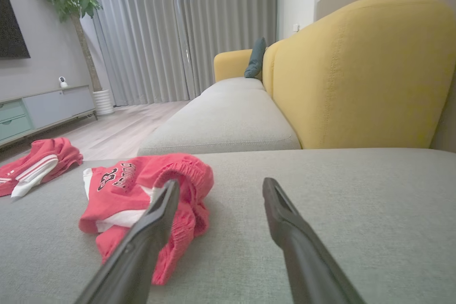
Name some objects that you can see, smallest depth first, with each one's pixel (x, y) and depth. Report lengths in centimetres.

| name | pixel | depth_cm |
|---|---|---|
| red jacket | [118, 195] | 25.1 |
| dark green pillow | [254, 67] | 225.3 |
| gray curtain | [153, 51] | 355.9 |

